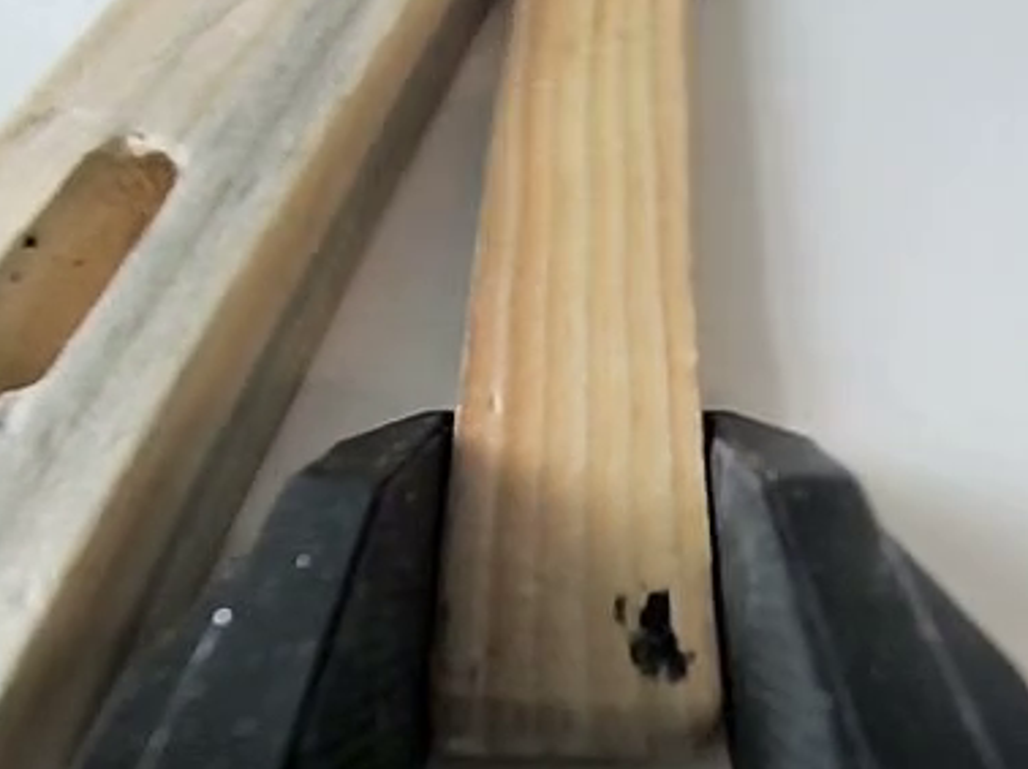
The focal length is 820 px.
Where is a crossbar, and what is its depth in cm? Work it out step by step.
Location: (586, 232)
Endpoints: (469, 313), (694, 313)
Size in the image = 694 - 469 = 225 px
Actual size ≈ 2.7 cm
Depth = focal length · actual size / size in the image = 820 · 2.7 / 225 = 9.8 cm
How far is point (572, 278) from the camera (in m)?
0.101
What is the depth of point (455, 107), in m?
0.126
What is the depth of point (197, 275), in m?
0.086
